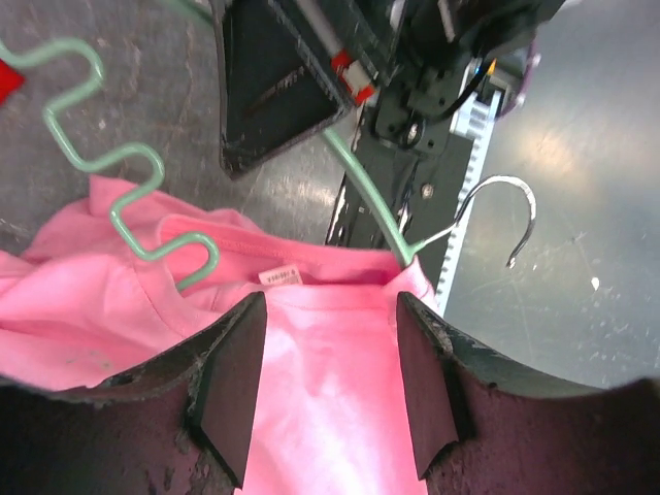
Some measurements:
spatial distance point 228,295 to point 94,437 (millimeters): 202
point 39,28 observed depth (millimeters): 280
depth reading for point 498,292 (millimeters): 394
